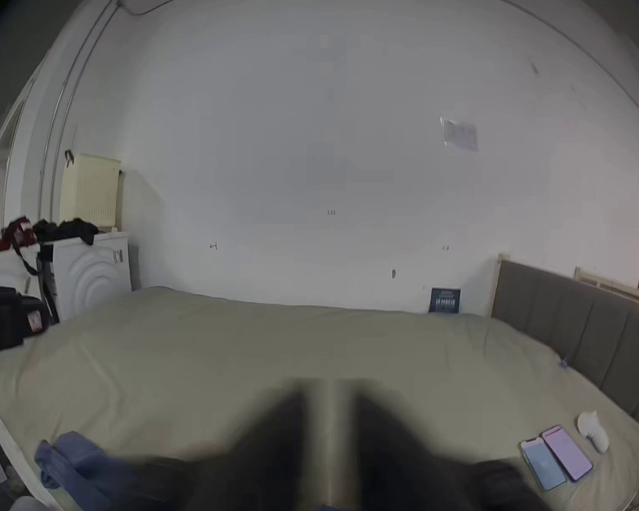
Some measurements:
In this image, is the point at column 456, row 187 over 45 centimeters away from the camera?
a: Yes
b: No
a
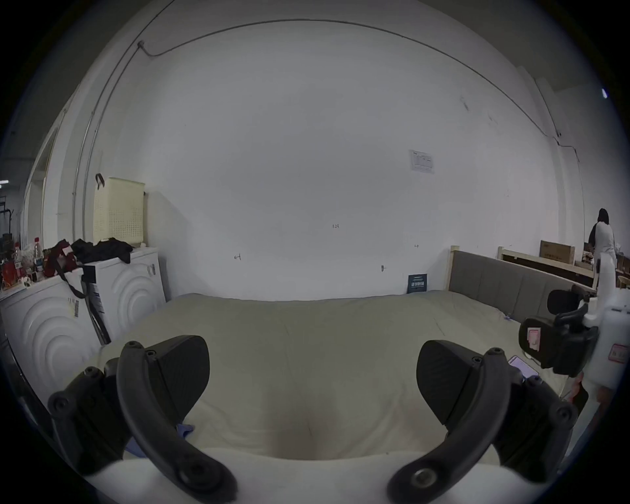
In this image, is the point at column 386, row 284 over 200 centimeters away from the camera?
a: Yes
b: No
b
